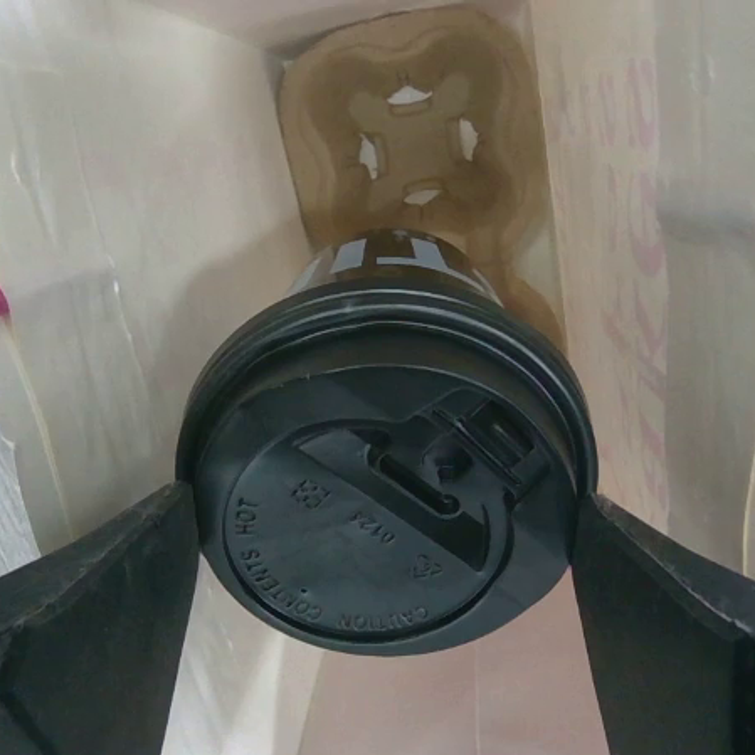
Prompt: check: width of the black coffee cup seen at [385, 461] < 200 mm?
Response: Yes

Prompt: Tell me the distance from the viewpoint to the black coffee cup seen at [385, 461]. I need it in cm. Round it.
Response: Roughly 14 cm.

